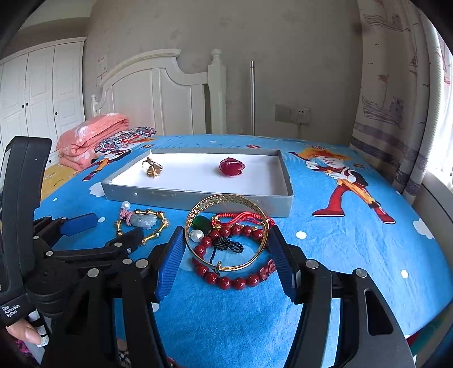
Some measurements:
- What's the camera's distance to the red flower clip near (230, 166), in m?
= 0.289
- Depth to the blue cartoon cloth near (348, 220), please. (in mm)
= 191
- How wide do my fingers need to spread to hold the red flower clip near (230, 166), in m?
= 0.042
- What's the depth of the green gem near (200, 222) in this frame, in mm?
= 195
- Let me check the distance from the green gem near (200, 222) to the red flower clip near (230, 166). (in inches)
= 4.9
